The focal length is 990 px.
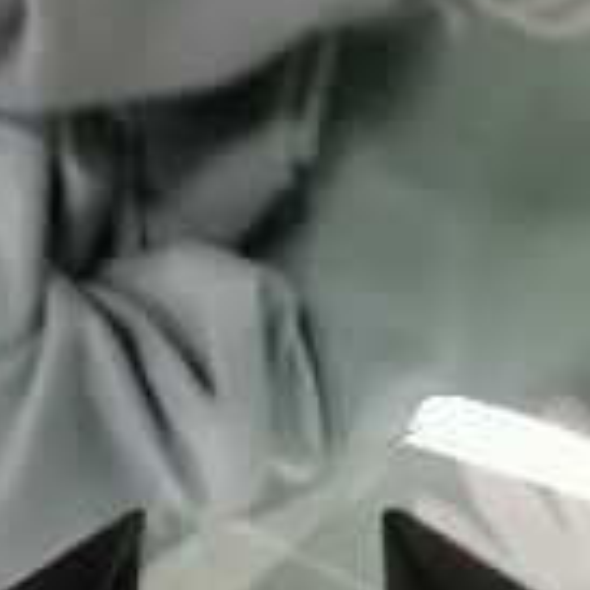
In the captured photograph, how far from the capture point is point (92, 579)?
0.152 metres

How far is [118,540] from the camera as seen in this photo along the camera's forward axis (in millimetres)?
171

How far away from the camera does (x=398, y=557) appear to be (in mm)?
177

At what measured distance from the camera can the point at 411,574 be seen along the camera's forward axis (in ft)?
0.560

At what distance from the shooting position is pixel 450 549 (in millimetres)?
171

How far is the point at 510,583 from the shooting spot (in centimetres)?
15.6

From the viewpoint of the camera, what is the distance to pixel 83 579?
0.152 metres
